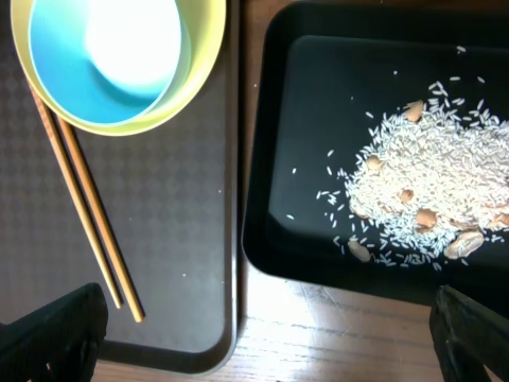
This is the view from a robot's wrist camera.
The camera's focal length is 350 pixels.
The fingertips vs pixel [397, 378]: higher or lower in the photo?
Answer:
Higher
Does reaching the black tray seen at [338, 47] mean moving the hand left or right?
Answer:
right
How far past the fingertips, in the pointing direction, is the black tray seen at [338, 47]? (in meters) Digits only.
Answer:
0.203
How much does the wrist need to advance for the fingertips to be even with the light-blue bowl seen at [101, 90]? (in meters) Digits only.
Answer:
0.223
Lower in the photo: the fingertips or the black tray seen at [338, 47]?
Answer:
The fingertips
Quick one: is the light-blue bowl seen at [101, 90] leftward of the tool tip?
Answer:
Yep
